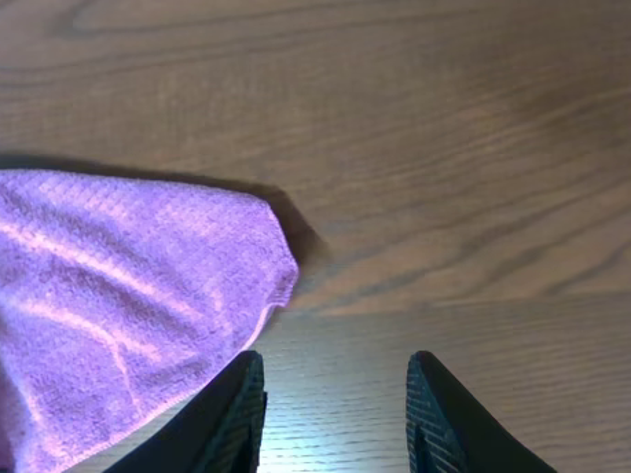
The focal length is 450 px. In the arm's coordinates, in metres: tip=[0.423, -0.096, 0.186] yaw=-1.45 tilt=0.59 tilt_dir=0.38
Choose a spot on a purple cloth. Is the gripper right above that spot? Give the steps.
Purple cloth: at (94, 285)
Spot straight below the gripper: (386, 321)
Error right in the image ≈ -0.194 m
Error up in the image ≈ 0.022 m
Image right, in the arm's axes = (cos(yaw), sin(yaw)) = (cos(-1.45), sin(-1.45)) = (0.121, -0.993)
Image up, in the arm's axes = (-sin(yaw), cos(yaw)) = (0.993, 0.121)
Move = error right × image right + error up × image up = -0.194 × (0.121, -0.993) + 0.022 × (0.993, 0.121) = (-0.002, 0.195) m
Target = tip + move = (0.423, -0.096) + (-0.002, 0.195) = (0.421, 0.099) m
Distance to move = √((-0.002)² + 0.195²) = 0.195 m
Lined up (within 0.02 m)? 0.195 ≥ 0.02, so no
